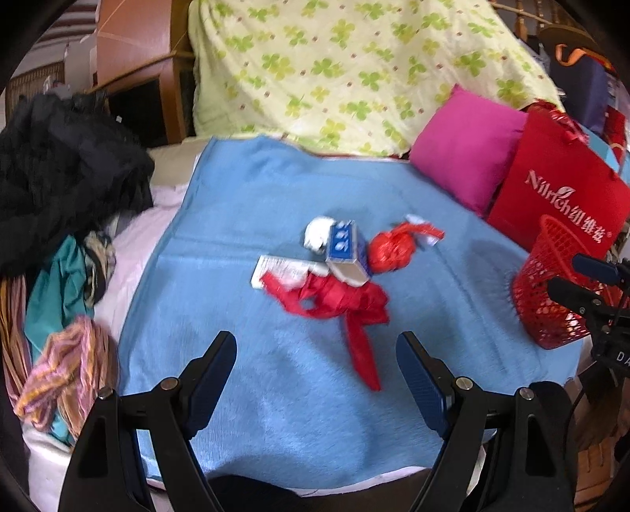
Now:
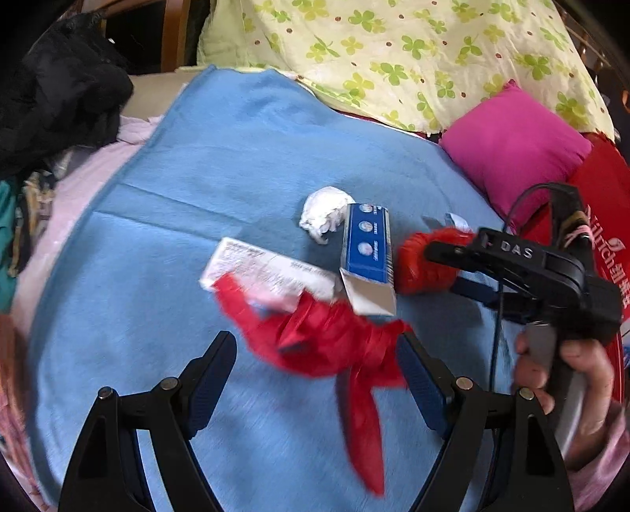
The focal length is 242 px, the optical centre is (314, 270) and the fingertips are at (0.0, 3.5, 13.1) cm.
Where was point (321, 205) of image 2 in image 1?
[315, 231]
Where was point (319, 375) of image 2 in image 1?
[327, 318]
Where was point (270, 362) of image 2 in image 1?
[298, 315]
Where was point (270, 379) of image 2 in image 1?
[298, 324]
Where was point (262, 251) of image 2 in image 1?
[284, 259]
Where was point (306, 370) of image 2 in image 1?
[318, 316]
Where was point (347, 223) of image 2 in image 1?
[329, 237]
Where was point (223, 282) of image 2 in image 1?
[265, 276]
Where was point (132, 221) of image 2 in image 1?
[192, 258]
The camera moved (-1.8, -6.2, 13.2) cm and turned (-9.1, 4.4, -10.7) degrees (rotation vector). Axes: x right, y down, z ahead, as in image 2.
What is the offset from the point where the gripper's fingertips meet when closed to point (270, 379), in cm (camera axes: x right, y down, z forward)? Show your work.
In image 1: (298, 324)
Lens distortion: too large to triangulate
Estimated depth ≈ 15.5 cm
Right of the camera ≈ -3.1 cm
Down from the camera ≈ 7.6 cm
From the fingertips = (right, down, depth) - fingertips = (-3.1, 7.6, 15.5) - (0.0, 3.5, 13.1) = (-3.1, 4.1, 2.4) cm
Would the fingertips close on that exact spot? no
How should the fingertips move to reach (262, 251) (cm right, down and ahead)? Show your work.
In image 1: (284, 259)
Lens distortion: small
With the camera's turn undone = (284, 259) rotated by (9.1, -4.4, 10.7) degrees = (270, 212)
Shift in y = 212 - 251 = -39 px
Pixels from centre = 212 - 270 = -58 px
Depth = (focal length × move down - pixels from centre × move ahead) / shift = (242 × (-6.2) - (-58) × 13.2) / (-39) = (-1500.4 - (-765.6)) / (-39) = -734.8 / (-39) = 18.8 cm
Right of the camera ≈ -4.2 cm
Down from the camera ≈ -1.5 cm
From the fingertips = (right, down, depth) - fingertips = (-4.2, -1.5, 18.8) - (0.0, 3.5, 13.1) = (-4.2, -5.0, 5.7) cm
Would the fingertips close on that exact spot? no
